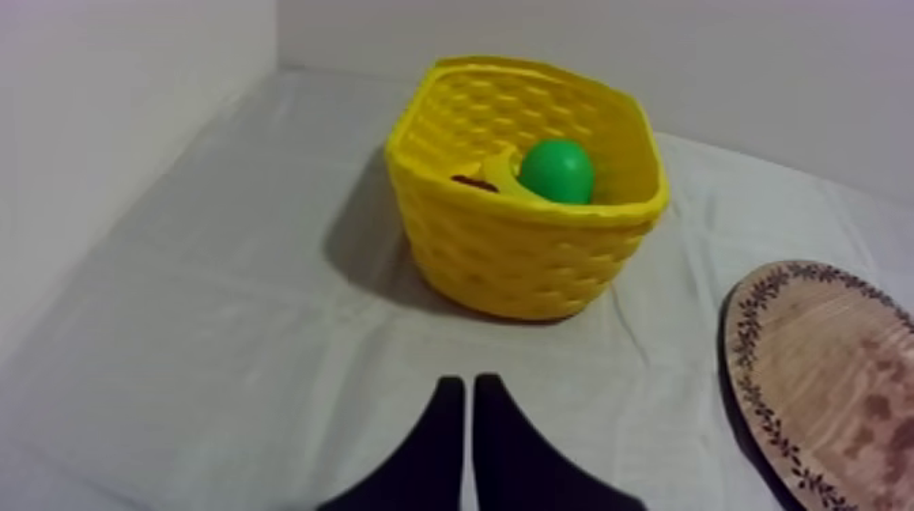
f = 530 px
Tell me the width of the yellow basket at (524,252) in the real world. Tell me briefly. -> 7.3 in wide.
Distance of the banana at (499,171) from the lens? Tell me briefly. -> It's roughly 18.0 in from the lens.
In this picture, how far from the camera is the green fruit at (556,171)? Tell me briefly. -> Around 17.3 in.
